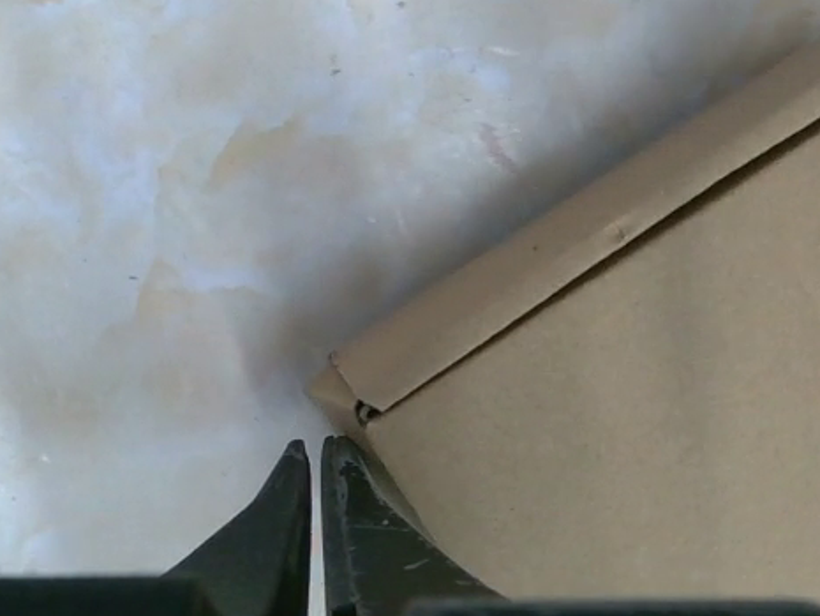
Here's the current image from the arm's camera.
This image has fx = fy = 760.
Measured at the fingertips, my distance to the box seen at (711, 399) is 2.8 inches.
